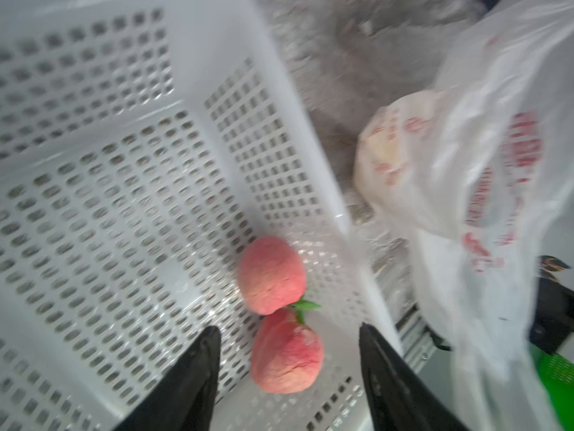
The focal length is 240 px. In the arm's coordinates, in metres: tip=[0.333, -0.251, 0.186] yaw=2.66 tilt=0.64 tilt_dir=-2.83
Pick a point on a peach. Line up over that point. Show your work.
Peach: at (288, 347)
Where the gripper would land: (215, 252)
Offset right in the image ~ 0.057 m
Offset up in the image ~ -0.082 m
Image right, in the arm's axes = (cos(yaw), sin(yaw)) = (cos(2.66), sin(2.66)) = (-0.886, 0.463)
Image up, in the arm's axes = (-sin(yaw), cos(yaw)) = (-0.463, -0.886)
Move = offset right * image right + offset up * image up = 0.057 * (-0.886, 0.463) + (-0.082) * (-0.463, -0.886) = (-0.013, 0.099) m
Goal = tip + move = (0.333, -0.251) + (-0.013, 0.099) = (0.320, -0.152) m
Length of the move = sqrt((-0.013)**2 + 0.099**2) = 0.100 m
Lined up already (within 0.02 m)? 0.100 >= 0.02, so no
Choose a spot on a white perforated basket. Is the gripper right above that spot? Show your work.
White perforated basket: at (137, 153)
Where the gripper would land: (215, 252)
Offset right in the image ~ -0.064 m
Offset up in the image ~ 0.088 m
Image right, in the arm's axes = (cos(yaw), sin(yaw)) = (cos(2.66), sin(2.66)) = (-0.886, 0.463)
Image up, in the arm's axes = (-sin(yaw), cos(yaw)) = (-0.463, -0.886)
Move = offset right * image right + offset up * image up = -0.064 * (-0.886, 0.463) + 0.088 * (-0.463, -0.886) = (0.016, -0.108) m
Goal = tip + move = (0.333, -0.251) + (0.016, -0.108) = (0.349, -0.359) m
Length of the move = sqrt(0.016**2 + (-0.108)**2) = 0.109 m
Lined up (within 0.02 m)? 0.109 >= 0.02, so no
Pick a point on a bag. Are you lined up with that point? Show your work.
Bag: at (473, 154)
Where the gripper would land: (215, 252)
Offset right in the image ~ 0.137 m
Offset up in the image ~ 0.077 m
Image right, in the arm's axes = (cos(yaw), sin(yaw)) = (cos(2.66), sin(2.66)) = (-0.886, 0.463)
Image up, in the arm's axes = (-sin(yaw), cos(yaw)) = (-0.463, -0.886)
Move = offset right * image right + offset up * image up = 0.137 * (-0.886, 0.463) + 0.077 * (-0.463, -0.886) = (-0.157, -0.005) m
Goal = tip + move = (0.333, -0.251) + (-0.157, -0.005) = (0.176, -0.256) m
Length of the move = sqrt((-0.157)**2 + (-0.005)**2) = 0.157 m
Lined up (within 0.02 m)? 0.157 >= 0.02, so no
